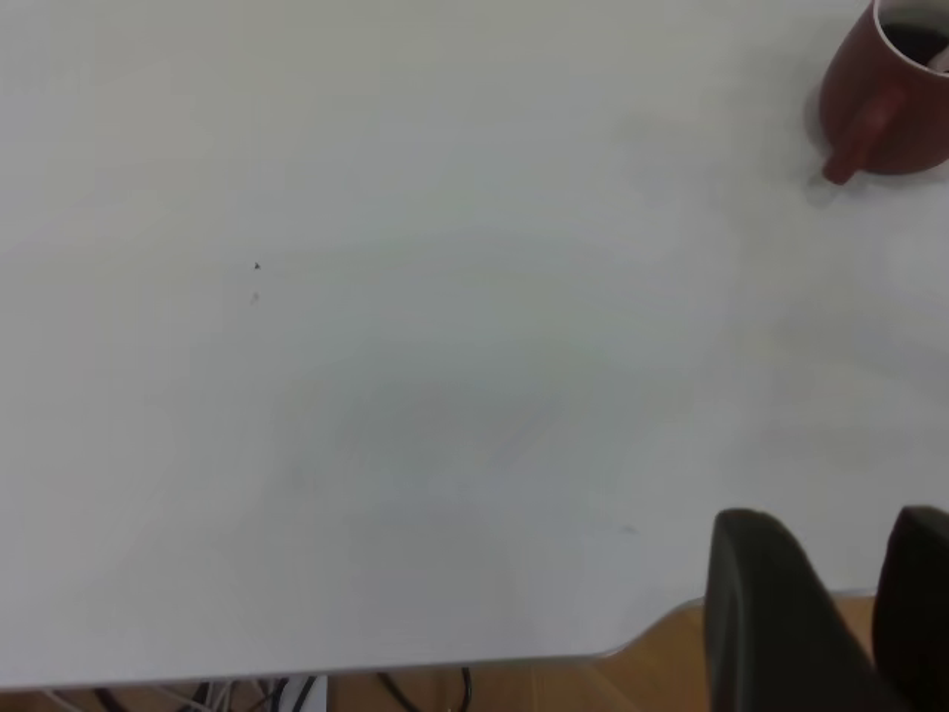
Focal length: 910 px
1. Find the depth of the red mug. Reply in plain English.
That's 51.1 cm.
